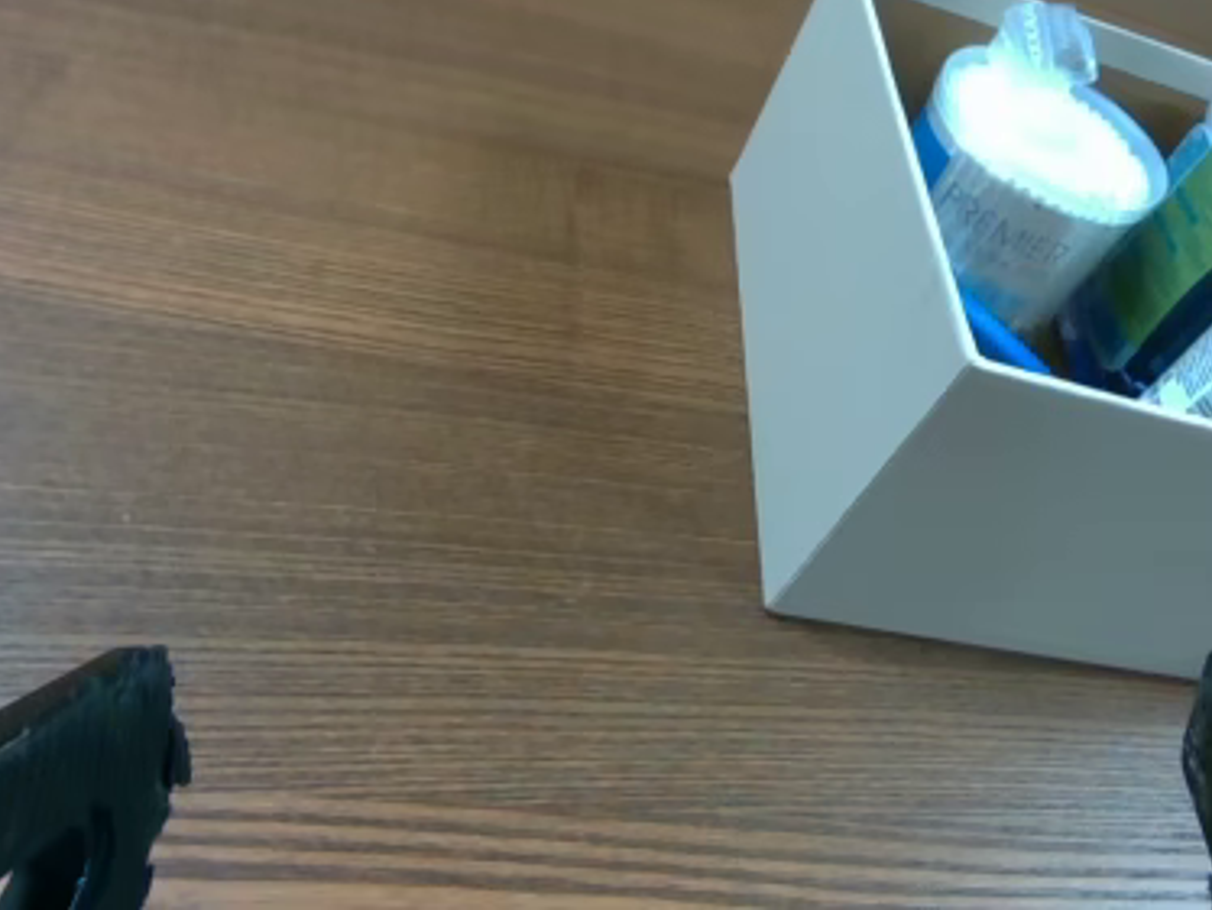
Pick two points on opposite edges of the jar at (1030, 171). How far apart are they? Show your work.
Physical span ≈ 8.2 cm
Endpoints: (960, 52), (1088, 270)
Apparent span = √((1088 - 960)² + (270 - 52)²) = 253 px
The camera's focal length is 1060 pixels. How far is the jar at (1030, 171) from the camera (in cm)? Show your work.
Distance from the camera = focal length · physical span / apparent span = 1060 · 8.2 / 253 = 34.4 cm
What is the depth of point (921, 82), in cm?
36.6
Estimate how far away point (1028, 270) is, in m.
0.330
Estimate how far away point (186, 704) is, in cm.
21.2
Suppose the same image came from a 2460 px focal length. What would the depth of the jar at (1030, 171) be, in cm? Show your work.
Distance from the camera = focal length · physical span / apparent span = 2460 · 8.2 / 253 = 79.7 cm
